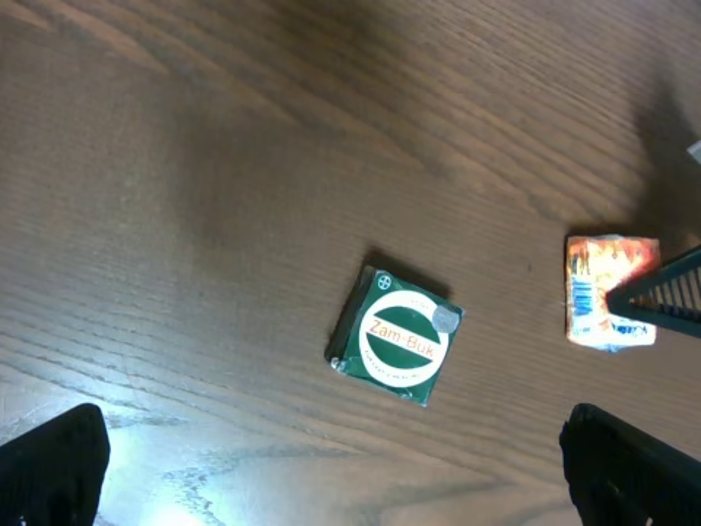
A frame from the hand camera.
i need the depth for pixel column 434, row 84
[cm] Approximately 31 centimetres.
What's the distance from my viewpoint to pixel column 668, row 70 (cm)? Looks like 37 centimetres.
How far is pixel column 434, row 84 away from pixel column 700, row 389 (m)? Roughly 0.32 metres in a straight line.
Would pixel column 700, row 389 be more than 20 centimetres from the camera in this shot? Yes.
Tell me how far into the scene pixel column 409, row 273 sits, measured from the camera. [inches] Looks like 12 inches.
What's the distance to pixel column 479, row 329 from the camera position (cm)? About 32 centimetres from the camera.
